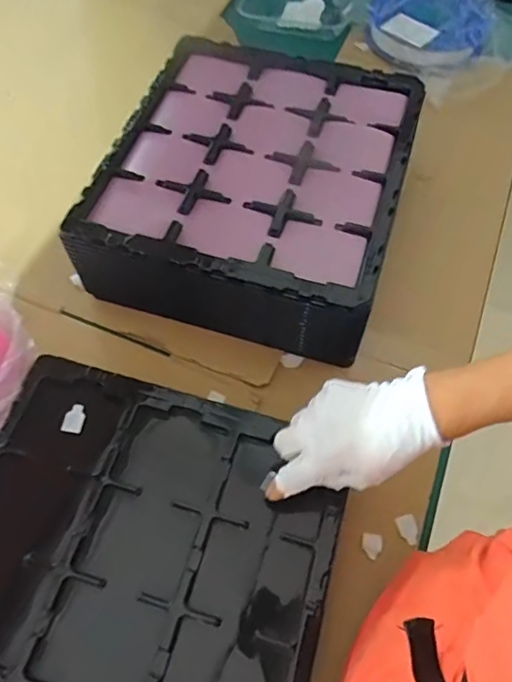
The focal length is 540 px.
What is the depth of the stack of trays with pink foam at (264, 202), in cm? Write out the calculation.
Edge pixels: (66, 213), (375, 293)
Real size ≈ 39.7 cm
Apparent size = √((375 - 66)² + (293 - 213)²) = 319 px
Depth = focal length × real size / apparent size = 540 × 39.7 / 319 = 67.2 cm
